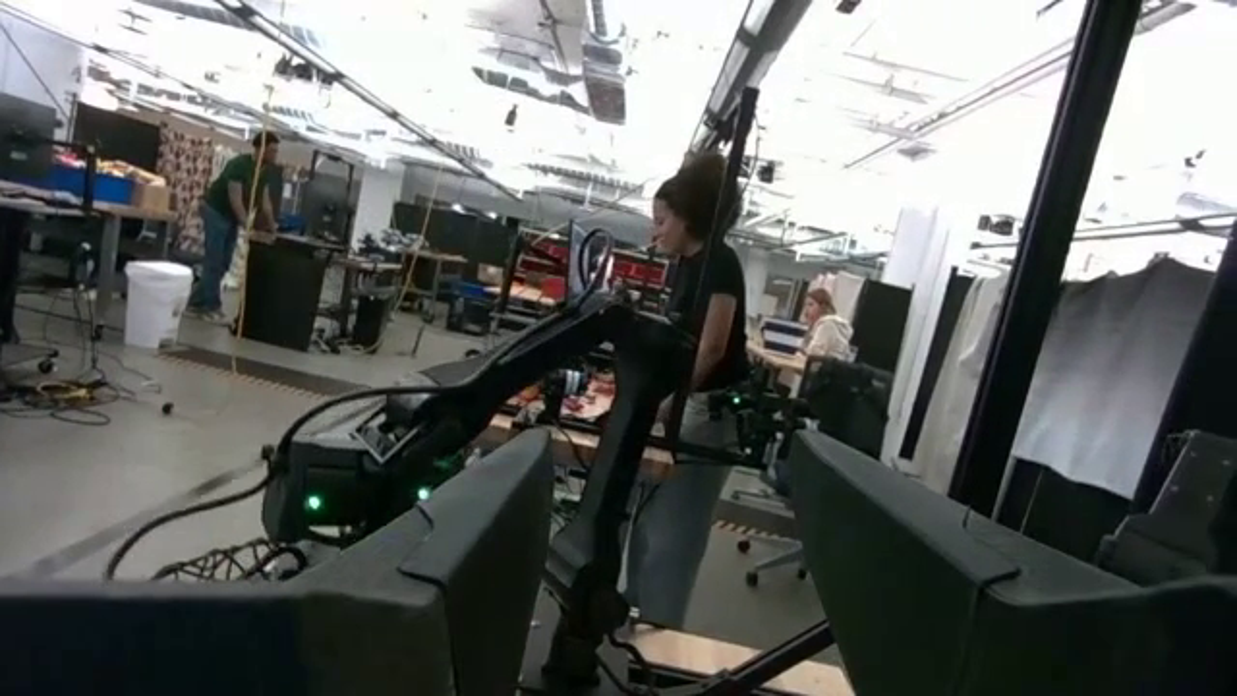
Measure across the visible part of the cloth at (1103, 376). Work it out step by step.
Real span ~ 88.9 cm
Endpoints: (1067, 476), (1143, 271)
Span in pixels = sqrt((1143 - 1067)**2 + (476 - 271)**2) = 219 px
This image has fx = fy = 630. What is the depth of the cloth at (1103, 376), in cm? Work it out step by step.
Depth = focal length * real span / span in pixels = 630 * 88.9 / 219 = 255.7 cm
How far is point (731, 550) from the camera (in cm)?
336.2
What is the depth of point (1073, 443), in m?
2.65
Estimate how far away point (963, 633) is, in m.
0.06
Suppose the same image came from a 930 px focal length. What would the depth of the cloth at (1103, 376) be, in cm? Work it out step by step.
Depth = focal length * real span / span in pixels = 930 * 88.9 / 219 = 377.5 cm
